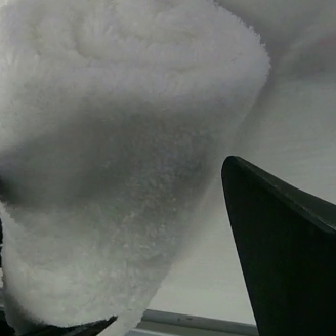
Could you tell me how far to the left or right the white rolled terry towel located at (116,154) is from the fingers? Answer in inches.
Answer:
Just about 0.1 inches right.
